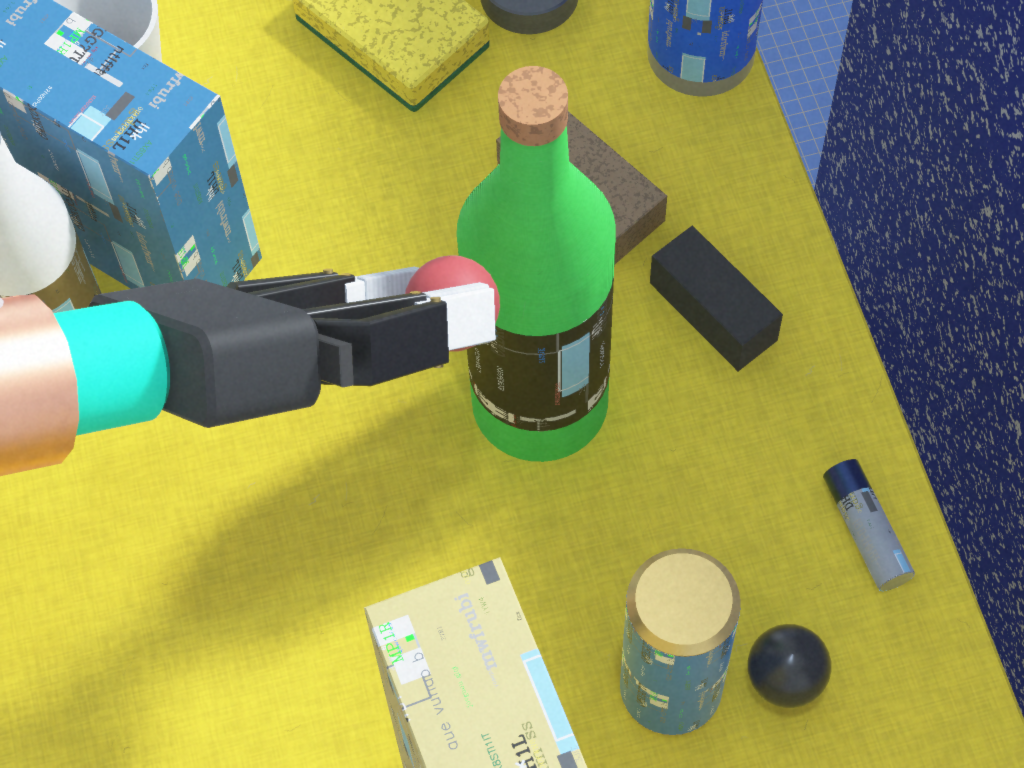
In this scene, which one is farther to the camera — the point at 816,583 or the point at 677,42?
the point at 677,42

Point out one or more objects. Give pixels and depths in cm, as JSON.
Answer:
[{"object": "can", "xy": [677, 640], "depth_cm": 97.2}, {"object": "ball", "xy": [789, 666], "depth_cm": 106.2}]

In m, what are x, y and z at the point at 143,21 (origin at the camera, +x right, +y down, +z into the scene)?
(-0.215, -0.211, 1.232)

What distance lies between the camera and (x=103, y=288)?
1213mm

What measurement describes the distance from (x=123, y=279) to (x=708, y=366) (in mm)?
336

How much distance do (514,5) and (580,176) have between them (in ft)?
1.041

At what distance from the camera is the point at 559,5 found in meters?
1.267

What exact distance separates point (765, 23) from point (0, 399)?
1.441 m

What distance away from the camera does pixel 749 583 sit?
1.126 m

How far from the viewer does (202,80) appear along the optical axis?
1.275 meters

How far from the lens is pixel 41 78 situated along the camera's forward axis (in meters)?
1.076

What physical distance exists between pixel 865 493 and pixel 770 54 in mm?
1042

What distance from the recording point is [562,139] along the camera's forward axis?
36.39 inches

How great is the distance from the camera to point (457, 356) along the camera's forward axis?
1.189m

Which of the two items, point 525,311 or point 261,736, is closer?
point 525,311

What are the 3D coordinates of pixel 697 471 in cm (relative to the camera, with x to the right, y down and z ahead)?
(10.1, 4.8, 115.5)

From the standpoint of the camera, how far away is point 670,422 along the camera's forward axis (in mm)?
1168
